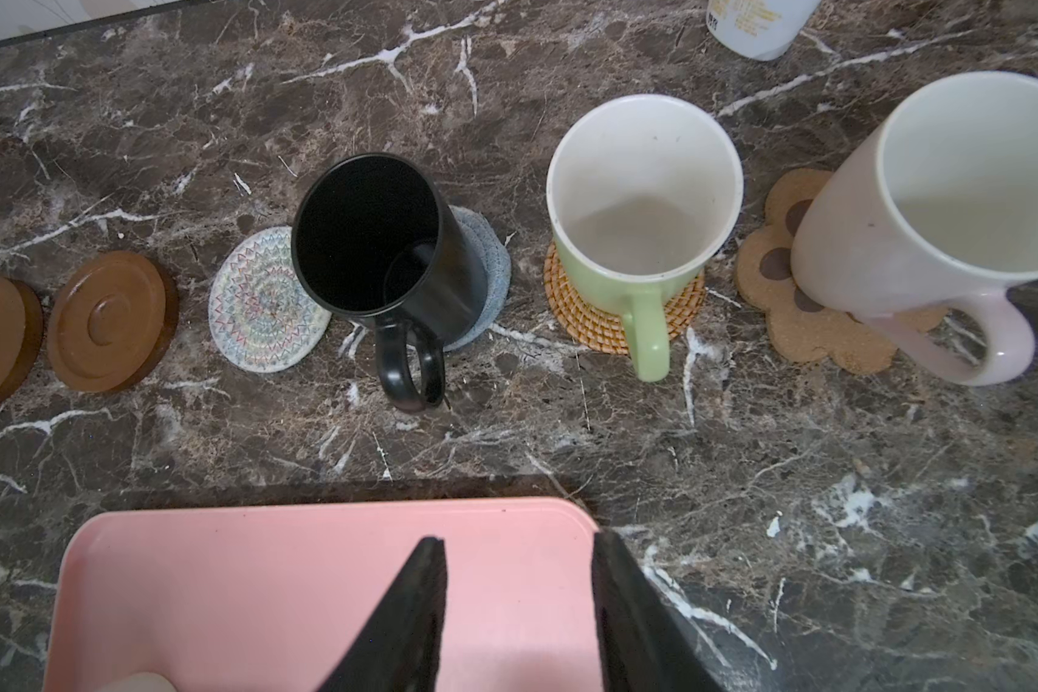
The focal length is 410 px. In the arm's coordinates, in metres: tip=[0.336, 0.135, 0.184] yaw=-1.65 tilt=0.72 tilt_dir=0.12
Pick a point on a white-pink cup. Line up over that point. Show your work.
White-pink cup: pixel (947, 202)
Going straight down, the gripper lands at: (565, 478)
Offset right in the picture ≈ 0.197 m
Offset up in the picture ≈ 0.133 m
Picture right, in the arm's axes = (cos(yaw), sin(yaw)) = (cos(-1.65), sin(-1.65)) = (-0.079, -0.997)
Picture up, in the arm's axes = (-sin(yaw), cos(yaw)) = (0.997, -0.079)
Move = offset right × picture right + offset up × picture up = 0.197 × (-0.079, -0.997) + 0.133 × (0.997, -0.079) = (0.117, -0.207) m
New position = tip + move = (0.336, 0.135) + (0.117, -0.207) = (0.453, -0.072) m
Distance to move = √(0.117² + (-0.207)²) = 0.238 m
Lined up before the move (within 0.02 m)? 0.238 ≥ 0.02, so no
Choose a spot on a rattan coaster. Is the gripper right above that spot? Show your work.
Rattan coaster: pixel (574, 316)
Going straight down, the gripper lands at: (565, 478)
Offset right in the picture ≈ 0.008 m
Offset up in the picture ≈ 0.098 m
Picture right, in the arm's axes = (cos(yaw), sin(yaw)) = (cos(-1.65), sin(-1.65)) = (-0.079, -0.997)
Picture up, in the arm's axes = (-sin(yaw), cos(yaw)) = (0.997, -0.079)
Move = offset right × picture right + offset up × picture up = 0.008 × (-0.079, -0.997) + 0.098 × (0.997, -0.079) = (0.097, -0.016) m
New position = tip + move = (0.336, 0.135) + (0.097, -0.016) = (0.433, 0.119) m
Distance to move = √(0.097² + (-0.016)²) = 0.098 m
Lined up (within 0.02 m)? 0.098 ≥ 0.02, so no
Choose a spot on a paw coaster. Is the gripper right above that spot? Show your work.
Paw coaster: pixel (770, 266)
Going straight down, the gripper lands at: (565, 478)
Offset right in the picture ≈ 0.134 m
Offset up in the picture ≈ 0.125 m
Picture right, in the arm's axes = (cos(yaw), sin(yaw)) = (cos(-1.65), sin(-1.65)) = (-0.079, -0.997)
Picture up, in the arm's axes = (-sin(yaw), cos(yaw)) = (0.997, -0.079)
Move = offset right × picture right + offset up × picture up = 0.134 × (-0.079, -0.997) + 0.125 × (0.997, -0.079) = (0.114, -0.143) m
New position = tip + move = (0.336, 0.135) + (0.114, -0.143) = (0.450, -0.008) m
Distance to move = √(0.114² + (-0.143)²) = 0.183 m
Lined up (within 0.02 m)? 0.183 ≥ 0.02, so no
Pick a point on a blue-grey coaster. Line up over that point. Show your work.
Blue-grey coaster: pixel (493, 272)
Going straight down, the gripper lands at: (565, 478)
Offset right in the picture ≈ -0.047 m
Offset up in the picture ≈ 0.129 m
Picture right, in the arm's axes = (cos(yaw), sin(yaw)) = (cos(-1.65), sin(-1.65)) = (-0.079, -0.997)
Picture up, in the arm's axes = (-sin(yaw), cos(yaw)) = (0.997, -0.079)
Move = offset right × picture right + offset up × picture up = -0.047 × (-0.079, -0.997) + 0.129 × (0.997, -0.079) = (0.132, 0.037) m
New position = tip + move = (0.336, 0.135) + (0.132, 0.037) = (0.468, 0.172) m
Distance to move = √(0.132² + 0.037²) = 0.137 m
Lined up before the move (within 0.02 m)? 0.137 ≥ 0.02, so no
